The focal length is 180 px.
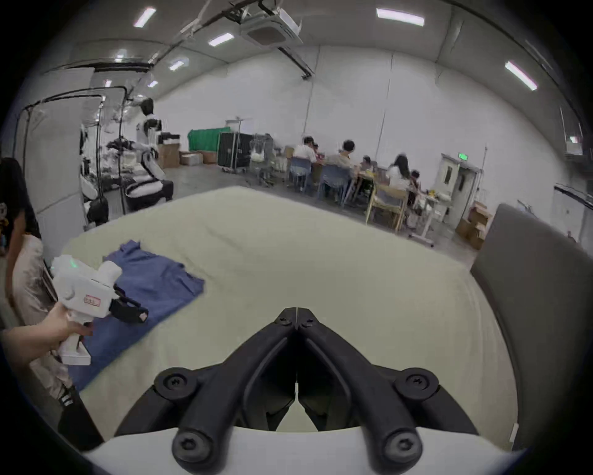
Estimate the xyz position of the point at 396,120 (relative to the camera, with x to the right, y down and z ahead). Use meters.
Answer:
(3.061, -3.590, 4.015)

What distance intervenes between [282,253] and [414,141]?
577.5 centimetres

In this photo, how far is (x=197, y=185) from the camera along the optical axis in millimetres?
3298

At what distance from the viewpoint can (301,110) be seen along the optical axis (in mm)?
5169

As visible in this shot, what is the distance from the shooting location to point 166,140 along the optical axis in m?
5.738

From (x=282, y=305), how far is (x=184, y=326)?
253 mm

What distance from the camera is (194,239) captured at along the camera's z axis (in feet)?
2.073

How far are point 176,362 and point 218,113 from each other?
377.18 inches

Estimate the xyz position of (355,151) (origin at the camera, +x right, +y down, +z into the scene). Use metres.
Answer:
(1.880, -2.739, 5.000)

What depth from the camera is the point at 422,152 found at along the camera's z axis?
13.241 ft

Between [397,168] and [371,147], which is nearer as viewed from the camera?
[397,168]

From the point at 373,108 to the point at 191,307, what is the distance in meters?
6.274

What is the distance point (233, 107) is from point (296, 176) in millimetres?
5789

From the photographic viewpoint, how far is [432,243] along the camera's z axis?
2.384 metres

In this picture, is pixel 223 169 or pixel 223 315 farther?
pixel 223 169

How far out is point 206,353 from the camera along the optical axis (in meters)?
0.278

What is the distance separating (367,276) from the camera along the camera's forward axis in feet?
2.013

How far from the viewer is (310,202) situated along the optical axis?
329.7 cm

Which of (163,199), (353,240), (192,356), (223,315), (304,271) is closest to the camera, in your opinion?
(192,356)

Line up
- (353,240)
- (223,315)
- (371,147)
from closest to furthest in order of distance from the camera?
(223,315) → (353,240) → (371,147)

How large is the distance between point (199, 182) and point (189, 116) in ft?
25.500

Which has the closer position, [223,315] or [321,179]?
[223,315]

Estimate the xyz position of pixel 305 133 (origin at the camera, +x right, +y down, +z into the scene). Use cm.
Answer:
(31.9, -364.8, 544.6)
